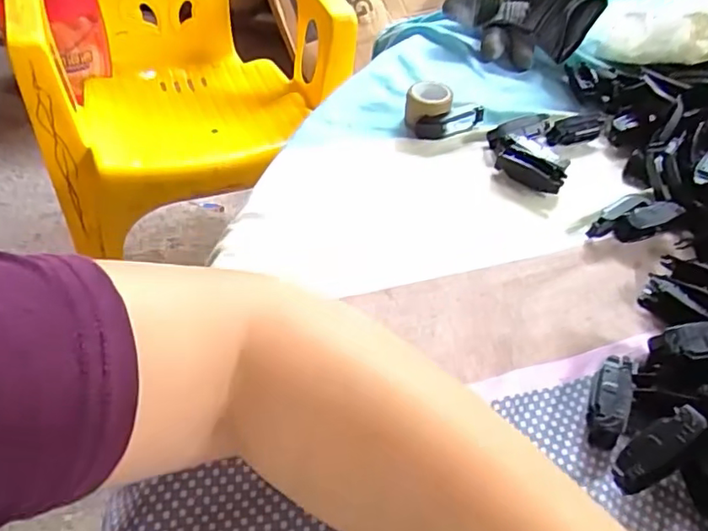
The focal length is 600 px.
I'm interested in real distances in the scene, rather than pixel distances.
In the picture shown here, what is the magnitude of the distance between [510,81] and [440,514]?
434mm

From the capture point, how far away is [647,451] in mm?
277

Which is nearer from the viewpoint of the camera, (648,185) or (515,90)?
(648,185)

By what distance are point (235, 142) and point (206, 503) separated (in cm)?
111.1

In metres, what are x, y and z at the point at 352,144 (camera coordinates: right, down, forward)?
(-0.001, -0.091, 0.449)

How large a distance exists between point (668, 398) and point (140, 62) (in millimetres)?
1259

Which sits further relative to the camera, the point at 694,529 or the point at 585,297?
the point at 585,297

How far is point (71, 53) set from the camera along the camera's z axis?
1752 millimetres

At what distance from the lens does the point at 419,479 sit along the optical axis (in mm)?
194

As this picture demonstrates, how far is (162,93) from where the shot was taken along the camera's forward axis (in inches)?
50.34

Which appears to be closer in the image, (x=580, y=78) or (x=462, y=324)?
(x=462, y=324)

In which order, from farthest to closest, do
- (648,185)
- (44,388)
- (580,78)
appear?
(580,78) → (648,185) → (44,388)

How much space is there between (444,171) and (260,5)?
196.6 cm

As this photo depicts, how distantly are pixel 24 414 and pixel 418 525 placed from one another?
127 millimetres

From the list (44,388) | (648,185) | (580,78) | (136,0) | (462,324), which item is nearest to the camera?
(44,388)

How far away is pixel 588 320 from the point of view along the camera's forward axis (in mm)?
348

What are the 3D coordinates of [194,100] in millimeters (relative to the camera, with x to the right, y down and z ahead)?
(-338, -349, 1265)

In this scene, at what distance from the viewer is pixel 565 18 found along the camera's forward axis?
0.514 m

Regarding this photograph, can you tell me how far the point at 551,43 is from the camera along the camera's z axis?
0.541m

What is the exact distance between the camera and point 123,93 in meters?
1.323

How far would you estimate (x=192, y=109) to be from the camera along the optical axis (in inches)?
50.98

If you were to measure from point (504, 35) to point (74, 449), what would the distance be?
0.495m

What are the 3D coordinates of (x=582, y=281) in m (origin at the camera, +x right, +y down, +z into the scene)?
(0.140, 0.010, 0.366)
